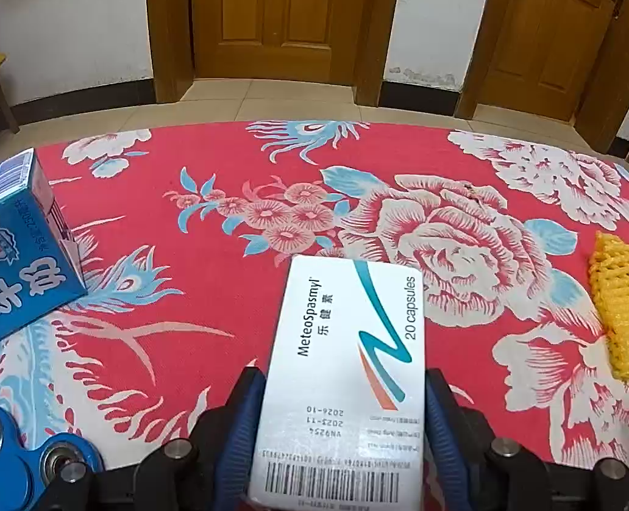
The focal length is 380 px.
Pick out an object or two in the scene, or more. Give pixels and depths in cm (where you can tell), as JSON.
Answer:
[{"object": "blue fidget spinner", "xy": [25, 466]}, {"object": "red floral tablecloth", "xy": [242, 304], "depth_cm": 15.4}, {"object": "white medicine box", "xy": [351, 365], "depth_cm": 11.2}]

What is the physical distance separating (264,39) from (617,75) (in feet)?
5.977

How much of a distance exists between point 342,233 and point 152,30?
1.587m

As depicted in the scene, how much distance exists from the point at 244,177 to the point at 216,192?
2.0 centimetres

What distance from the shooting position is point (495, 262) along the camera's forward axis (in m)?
0.176

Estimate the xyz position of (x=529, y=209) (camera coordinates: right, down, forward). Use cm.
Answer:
(13.7, -3.2, 21.1)

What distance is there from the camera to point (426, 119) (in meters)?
1.493

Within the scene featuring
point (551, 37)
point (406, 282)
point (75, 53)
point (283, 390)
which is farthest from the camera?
point (551, 37)

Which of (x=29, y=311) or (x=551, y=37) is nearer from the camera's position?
(x=29, y=311)

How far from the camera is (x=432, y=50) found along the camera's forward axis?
1334 mm

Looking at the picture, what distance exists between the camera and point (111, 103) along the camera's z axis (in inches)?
58.48

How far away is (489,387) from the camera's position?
130 mm

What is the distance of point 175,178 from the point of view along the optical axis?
0.212 m

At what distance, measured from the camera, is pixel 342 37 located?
1.480 meters

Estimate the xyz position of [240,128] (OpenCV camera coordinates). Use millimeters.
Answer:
(-53, -90, 253)

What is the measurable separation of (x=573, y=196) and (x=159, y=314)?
279mm

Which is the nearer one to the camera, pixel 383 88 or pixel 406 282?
pixel 406 282

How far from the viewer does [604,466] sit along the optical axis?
0.055m
